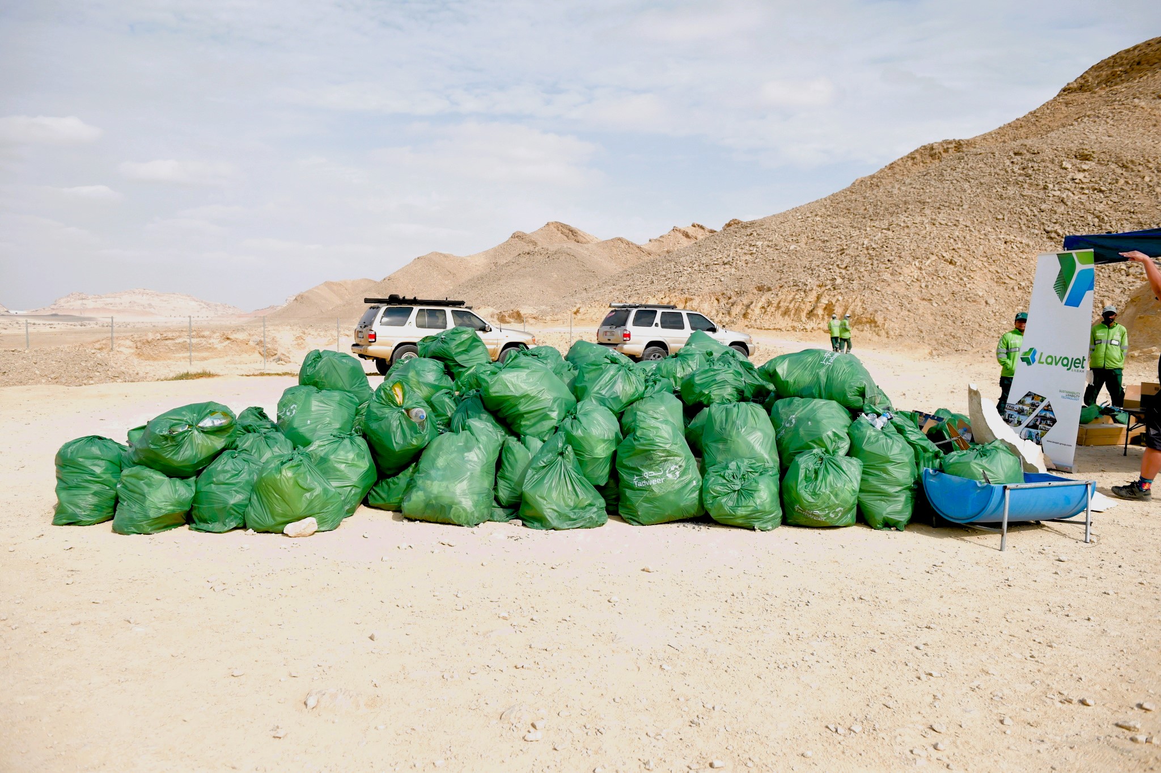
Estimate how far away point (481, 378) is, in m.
5.941
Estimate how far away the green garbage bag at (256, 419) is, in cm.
560.5
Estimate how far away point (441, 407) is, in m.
6.008
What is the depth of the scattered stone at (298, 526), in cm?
477.0
